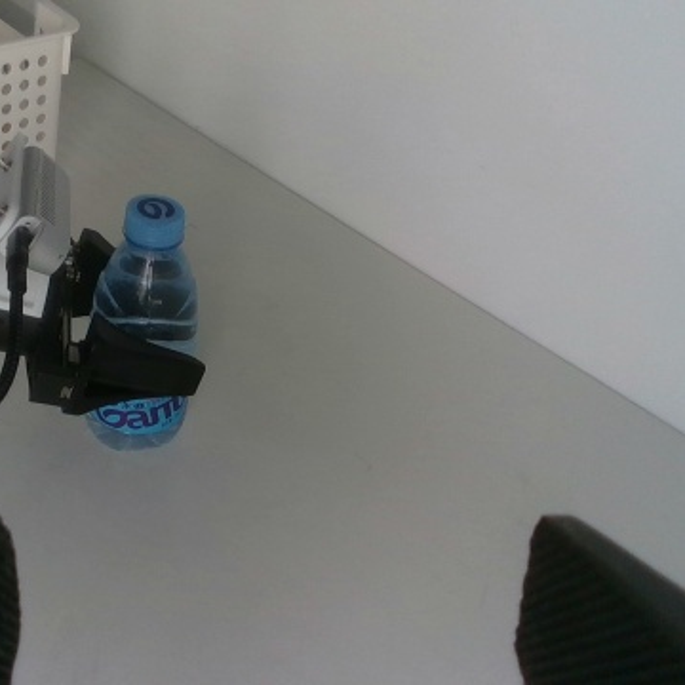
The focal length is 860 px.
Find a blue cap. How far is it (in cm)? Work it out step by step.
Location: (151, 212)
Endpoints: (124, 221), (183, 221)
Apparent size = 183 − 124 = 59 px
Real size ≈ 3.0 cm
Distance = focal length × real size ÷ apparent size = 860 × 3.0 ÷ 59 = 43.7 cm
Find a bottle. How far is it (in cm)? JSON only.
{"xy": [147, 284], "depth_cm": 45.5}
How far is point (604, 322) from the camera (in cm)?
64.0
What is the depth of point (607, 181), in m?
0.590
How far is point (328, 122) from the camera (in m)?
0.724
